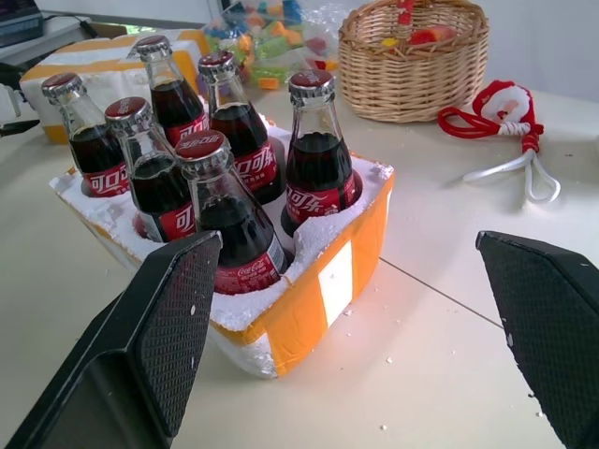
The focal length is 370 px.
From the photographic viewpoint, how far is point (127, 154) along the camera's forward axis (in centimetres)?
23.2

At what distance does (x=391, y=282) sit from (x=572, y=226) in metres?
0.180

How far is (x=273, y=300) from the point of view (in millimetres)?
205

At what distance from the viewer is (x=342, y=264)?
251 mm

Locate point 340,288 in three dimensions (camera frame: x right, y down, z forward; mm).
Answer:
(32, 46, 270)

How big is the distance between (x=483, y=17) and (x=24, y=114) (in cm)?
79.2

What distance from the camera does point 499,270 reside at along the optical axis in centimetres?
9.4

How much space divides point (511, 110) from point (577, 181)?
0.371 ft

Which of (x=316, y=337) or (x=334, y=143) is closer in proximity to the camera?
(x=334, y=143)

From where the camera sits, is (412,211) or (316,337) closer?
(316,337)

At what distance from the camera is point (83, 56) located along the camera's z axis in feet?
1.841

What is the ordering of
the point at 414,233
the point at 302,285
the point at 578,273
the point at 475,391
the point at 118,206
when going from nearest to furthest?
the point at 578,273, the point at 302,285, the point at 475,391, the point at 118,206, the point at 414,233

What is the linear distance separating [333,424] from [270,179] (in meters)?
0.188

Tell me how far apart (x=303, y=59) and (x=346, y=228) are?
16.97 inches

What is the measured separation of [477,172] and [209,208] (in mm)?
317

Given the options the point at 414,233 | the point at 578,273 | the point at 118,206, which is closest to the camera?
the point at 578,273

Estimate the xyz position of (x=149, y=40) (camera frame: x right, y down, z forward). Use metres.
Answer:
(-0.125, -0.156, 0.309)

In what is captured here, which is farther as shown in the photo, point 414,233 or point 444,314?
point 414,233

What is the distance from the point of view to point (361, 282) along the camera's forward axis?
0.990 ft

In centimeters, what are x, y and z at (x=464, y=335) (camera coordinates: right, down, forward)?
(12.9, 8.5, 28.3)

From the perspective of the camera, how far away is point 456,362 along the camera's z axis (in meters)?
0.269

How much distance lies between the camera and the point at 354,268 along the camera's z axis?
10.76 inches

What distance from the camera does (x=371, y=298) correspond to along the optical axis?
0.314 m
